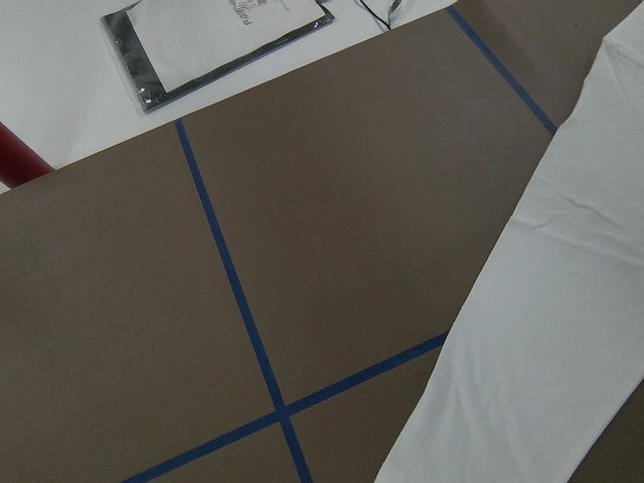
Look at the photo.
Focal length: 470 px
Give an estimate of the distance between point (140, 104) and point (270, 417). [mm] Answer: 580 mm.
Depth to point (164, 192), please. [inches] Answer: 22.6 in.
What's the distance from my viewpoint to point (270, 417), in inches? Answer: 17.7 in.
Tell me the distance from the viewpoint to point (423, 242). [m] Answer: 0.504 m.
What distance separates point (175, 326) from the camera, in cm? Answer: 49.9 cm.
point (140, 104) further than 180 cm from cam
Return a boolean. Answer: False
